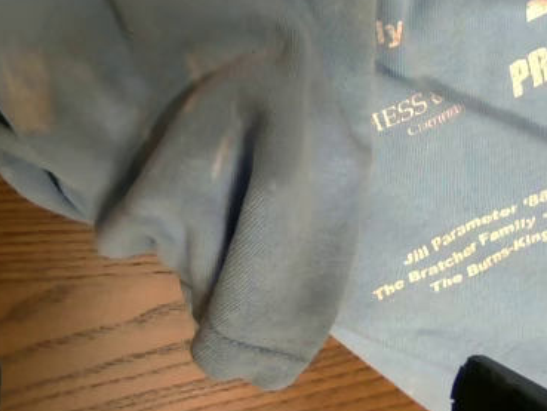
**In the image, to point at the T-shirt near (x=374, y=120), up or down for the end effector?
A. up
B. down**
A

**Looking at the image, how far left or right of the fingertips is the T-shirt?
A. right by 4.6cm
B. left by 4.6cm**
A

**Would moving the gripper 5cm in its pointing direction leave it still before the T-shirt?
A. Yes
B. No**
A

